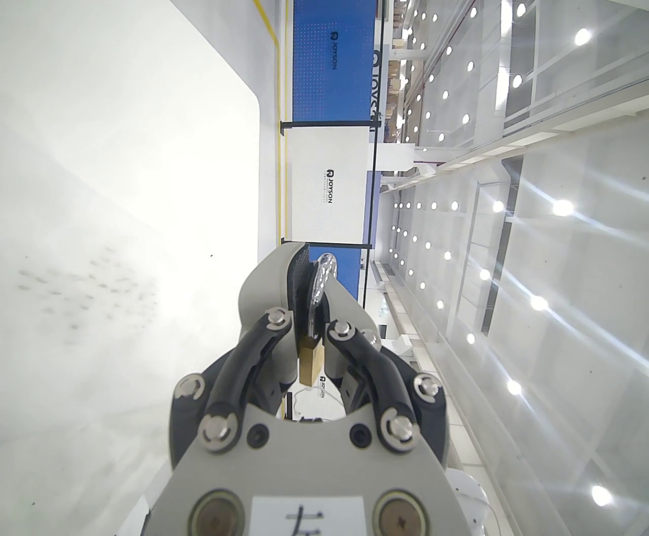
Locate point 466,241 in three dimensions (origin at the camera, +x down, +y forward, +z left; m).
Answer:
(-1.036, 9.118, -5.748)

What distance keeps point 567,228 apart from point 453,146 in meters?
5.264

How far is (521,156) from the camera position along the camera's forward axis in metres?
7.384

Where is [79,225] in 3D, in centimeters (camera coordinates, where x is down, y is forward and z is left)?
(-3.7, 19.6, 20.2)

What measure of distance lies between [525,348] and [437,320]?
11.160 ft

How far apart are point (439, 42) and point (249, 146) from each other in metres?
14.237

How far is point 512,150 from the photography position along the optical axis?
7.556 metres

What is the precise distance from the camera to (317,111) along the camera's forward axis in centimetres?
281.2

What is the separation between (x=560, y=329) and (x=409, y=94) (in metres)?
11.123

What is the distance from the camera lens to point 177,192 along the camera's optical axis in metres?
0.315

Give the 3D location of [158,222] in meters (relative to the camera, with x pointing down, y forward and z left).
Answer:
(-0.056, 0.287, 0.190)

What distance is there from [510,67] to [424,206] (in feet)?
18.473

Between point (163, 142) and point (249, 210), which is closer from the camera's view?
point (163, 142)

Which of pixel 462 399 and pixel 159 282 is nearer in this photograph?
pixel 159 282

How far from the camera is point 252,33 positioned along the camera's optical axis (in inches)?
74.49

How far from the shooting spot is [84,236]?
202 millimetres

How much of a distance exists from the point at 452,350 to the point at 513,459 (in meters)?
3.602

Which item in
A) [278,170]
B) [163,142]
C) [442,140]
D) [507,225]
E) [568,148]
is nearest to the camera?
[163,142]

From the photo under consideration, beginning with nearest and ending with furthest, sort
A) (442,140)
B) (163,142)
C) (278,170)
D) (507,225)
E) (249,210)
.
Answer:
(163,142)
(249,210)
(278,170)
(507,225)
(442,140)

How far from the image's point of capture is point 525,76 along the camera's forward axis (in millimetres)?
6899

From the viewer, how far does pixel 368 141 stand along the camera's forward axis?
9.285ft

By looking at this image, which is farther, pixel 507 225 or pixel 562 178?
pixel 507 225

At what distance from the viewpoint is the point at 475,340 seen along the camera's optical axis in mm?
8351
